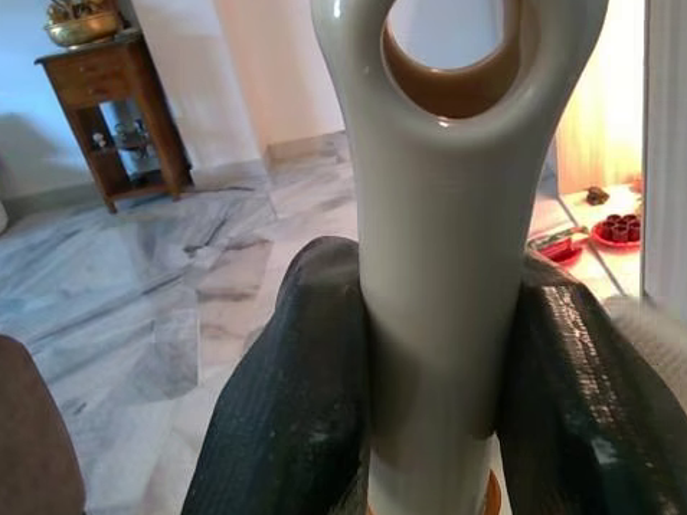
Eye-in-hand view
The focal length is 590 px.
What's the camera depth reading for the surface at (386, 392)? Approximately 8.0 cm
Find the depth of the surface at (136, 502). Approximately 117.5 cm
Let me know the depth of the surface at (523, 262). Approximately 7.3 cm
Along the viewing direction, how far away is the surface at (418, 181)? Approximately 6.2 cm
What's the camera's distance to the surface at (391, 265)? Approximately 6.9 cm
